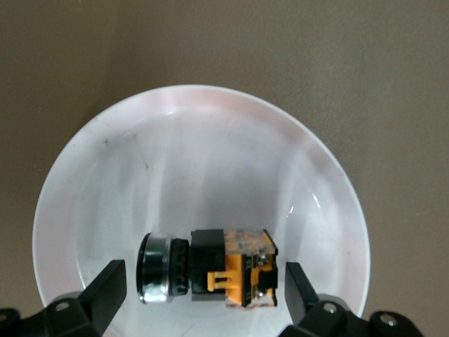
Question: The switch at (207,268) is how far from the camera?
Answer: Along the camera's viewing axis, the switch at (207,268) is 126 mm out.

